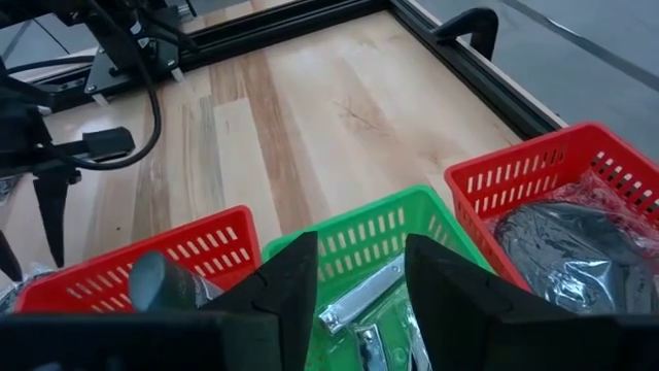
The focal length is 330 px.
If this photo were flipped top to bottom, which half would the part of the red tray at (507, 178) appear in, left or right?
right
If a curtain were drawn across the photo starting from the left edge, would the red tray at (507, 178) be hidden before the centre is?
no
